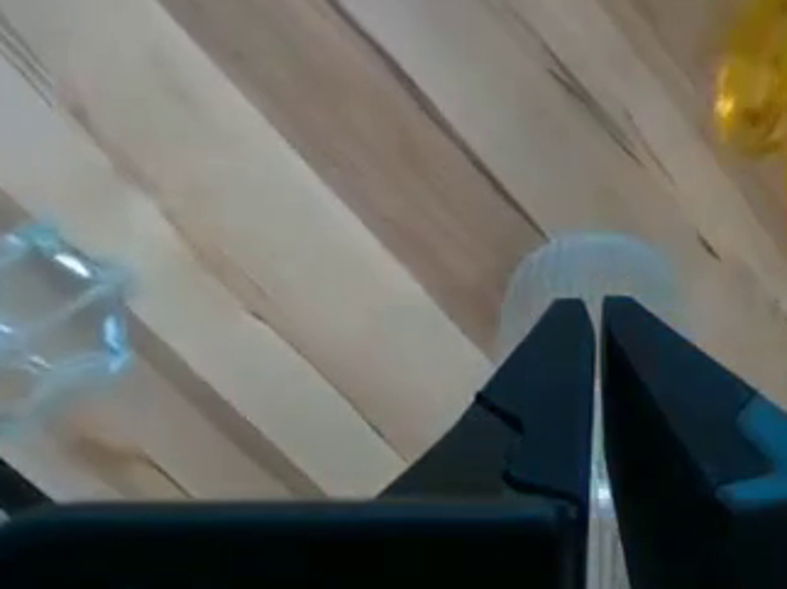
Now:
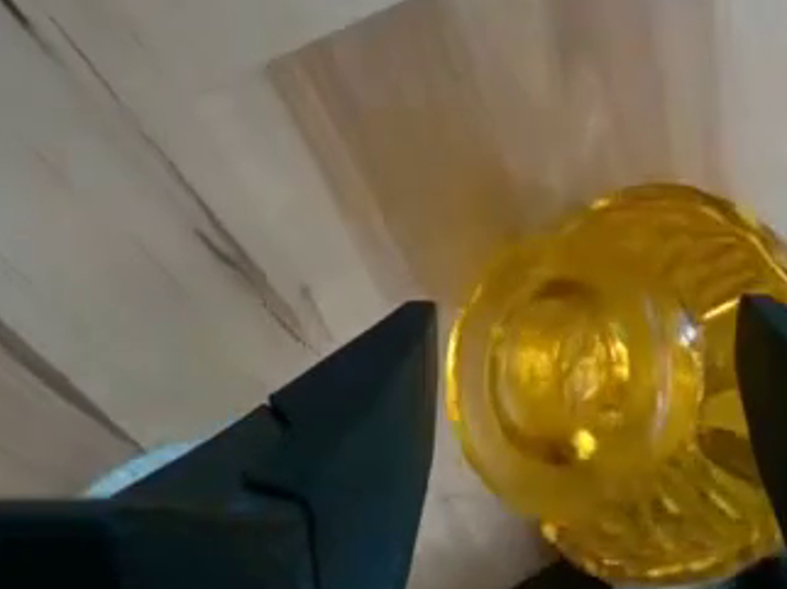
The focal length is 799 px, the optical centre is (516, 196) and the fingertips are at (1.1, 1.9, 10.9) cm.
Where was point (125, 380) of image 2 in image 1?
[533, 184]
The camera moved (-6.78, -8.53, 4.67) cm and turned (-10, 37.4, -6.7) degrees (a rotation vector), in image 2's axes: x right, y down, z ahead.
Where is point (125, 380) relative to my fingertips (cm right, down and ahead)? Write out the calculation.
Match in image 1: (533, 184)
Lens distortion: small
Corrected for the turn = (533, 184) rotated by (10, -37.4, 6.7) degrees = (-63, -17)
Shift in y = -17 - 380 = -397 px
Pixels from centre = -17 - 196 = -213 px
Depth = (focal length · move down - pixels from centre · move ahead) / shift = (799 · (-8.53) - (-213) · 4.67) / (-397) = (-6815.47 - (-994.71)) / (-397) = -5820.76 / (-397) = 14.7 cm
Right of the camera = (x - centre x) · depth / focal length = (125 - 516) · 14.7 / 799 = -7.2 cm
Down from the camera = (y - centre y) · depth / focal length = (380 - 196) · 14.7 / 799 = 3.4 cm
Offset = (right, down, depth) - fingertips = (-7.2, 3.4, 14.7) - (1.1, 1.9, 10.9) = (-8.3, 1.5, 3.8) cm
Between the fingers? no
